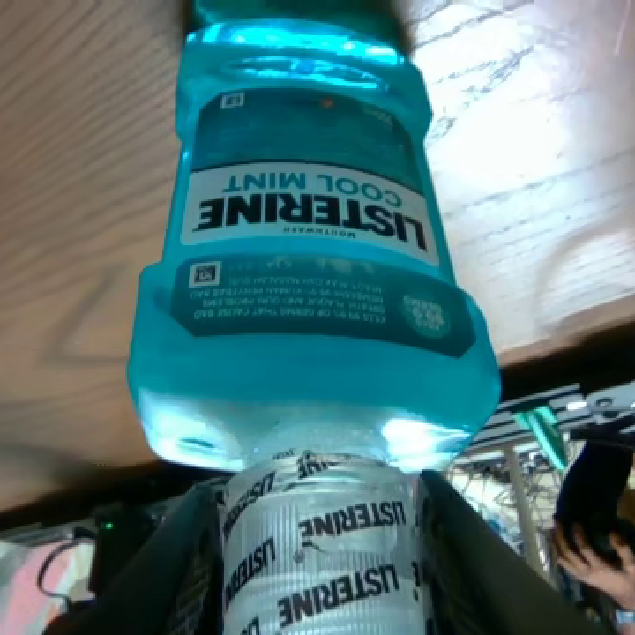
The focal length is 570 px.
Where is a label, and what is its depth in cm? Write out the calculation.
Position in the image: (244, 293)
Edge pixels: (174, 289), (468, 312)
Apparent span = √((468 - 174)² + (312 - 289)²) = 295 px
Actual span ≈ 6.0 cm
Depth = focal length · actual span / apparent span = 570 · 6.0 / 295 = 11.6 cm
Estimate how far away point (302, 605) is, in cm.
8.2
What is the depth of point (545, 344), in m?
0.329
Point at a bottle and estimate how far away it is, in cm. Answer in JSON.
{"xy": [311, 337], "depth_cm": 10.2}
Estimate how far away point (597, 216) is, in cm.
24.5
